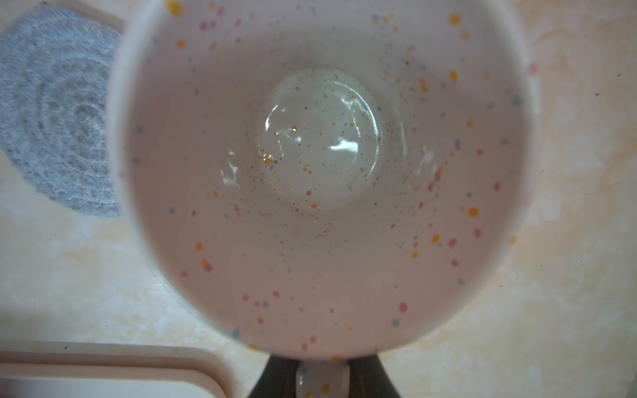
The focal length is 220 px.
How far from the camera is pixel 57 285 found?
15.5 centimetres

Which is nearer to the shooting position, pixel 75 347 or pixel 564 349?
pixel 75 347

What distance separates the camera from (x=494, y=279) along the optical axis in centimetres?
17.0

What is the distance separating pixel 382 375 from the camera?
5.7 cm

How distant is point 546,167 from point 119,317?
0.318 m

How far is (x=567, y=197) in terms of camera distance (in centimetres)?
15.8

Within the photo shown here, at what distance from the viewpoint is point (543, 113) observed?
14.4 centimetres

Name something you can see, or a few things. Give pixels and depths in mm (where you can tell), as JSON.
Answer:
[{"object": "grey-blue knitted coaster", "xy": [55, 110]}, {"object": "white speckled mug", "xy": [320, 171], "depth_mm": 135}]

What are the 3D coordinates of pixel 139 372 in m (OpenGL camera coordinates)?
(-0.134, -0.125, -0.163)

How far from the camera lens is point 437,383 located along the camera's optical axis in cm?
18.9

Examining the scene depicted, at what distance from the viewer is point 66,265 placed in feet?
0.499

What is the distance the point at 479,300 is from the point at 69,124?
11.62 inches

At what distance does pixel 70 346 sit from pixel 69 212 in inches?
3.95

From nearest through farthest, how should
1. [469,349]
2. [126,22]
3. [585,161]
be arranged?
[126,22] < [585,161] < [469,349]

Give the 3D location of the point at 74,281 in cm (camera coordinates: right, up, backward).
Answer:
(-17.2, -6.0, -15.5)

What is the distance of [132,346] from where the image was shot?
0.552ft
